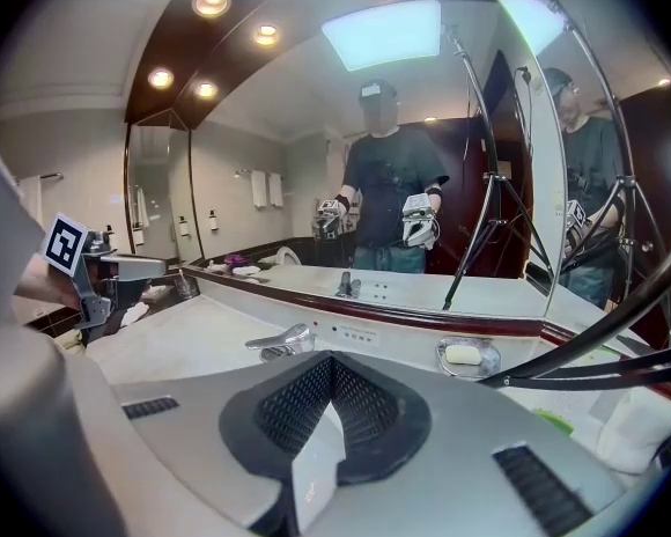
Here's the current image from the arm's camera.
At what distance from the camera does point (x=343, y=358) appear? 0.098m
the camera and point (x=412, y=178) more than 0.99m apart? no
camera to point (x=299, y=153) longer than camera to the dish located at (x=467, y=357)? yes
